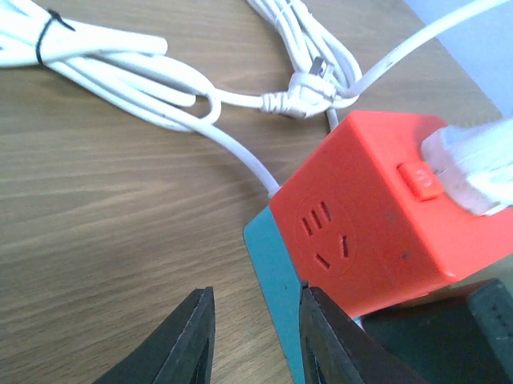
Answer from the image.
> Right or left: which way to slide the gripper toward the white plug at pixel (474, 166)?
Right.
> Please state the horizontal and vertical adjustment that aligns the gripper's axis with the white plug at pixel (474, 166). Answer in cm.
Right 6.4 cm / up 4.0 cm.
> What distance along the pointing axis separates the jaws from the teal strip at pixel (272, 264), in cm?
~4.5 cm.
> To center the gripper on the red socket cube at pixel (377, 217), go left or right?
Right.
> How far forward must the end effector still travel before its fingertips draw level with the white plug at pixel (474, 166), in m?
~0.016 m.
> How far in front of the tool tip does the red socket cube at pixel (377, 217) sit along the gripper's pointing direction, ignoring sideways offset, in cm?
~1.1 cm.
